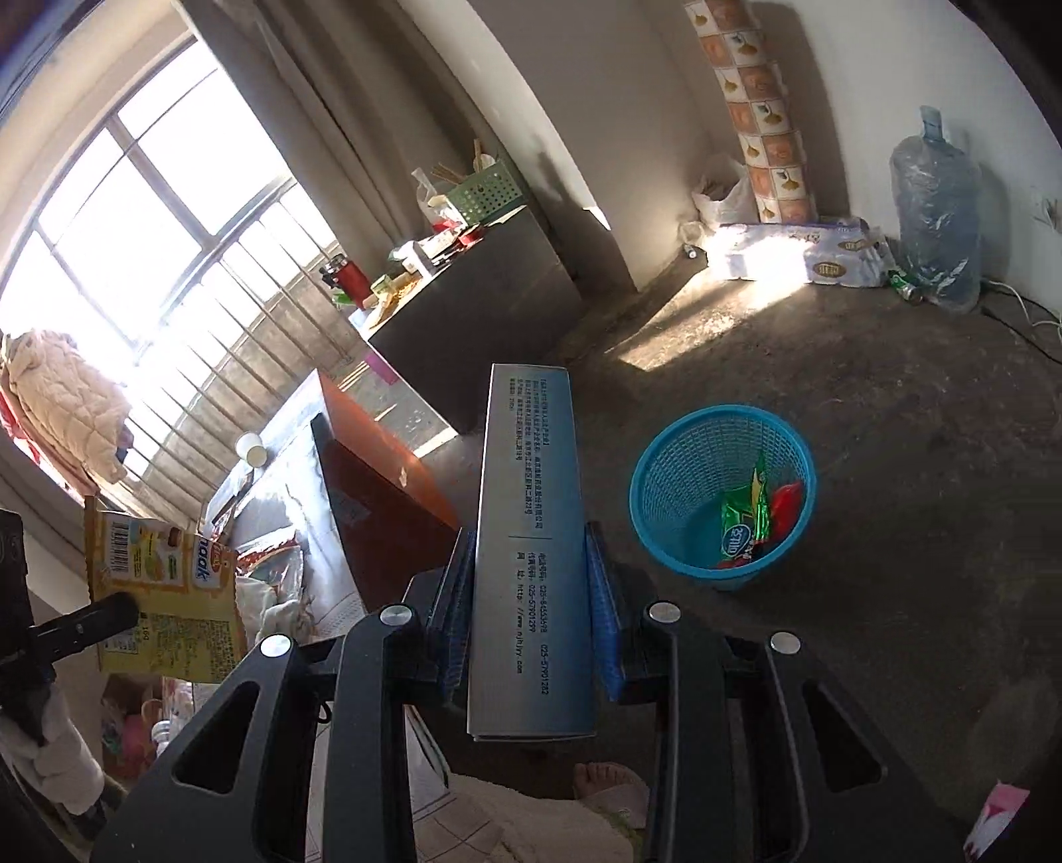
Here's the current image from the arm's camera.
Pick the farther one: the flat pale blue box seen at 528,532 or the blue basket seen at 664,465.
the blue basket
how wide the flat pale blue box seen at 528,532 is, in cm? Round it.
3 cm
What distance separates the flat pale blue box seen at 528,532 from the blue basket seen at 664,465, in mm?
521 mm
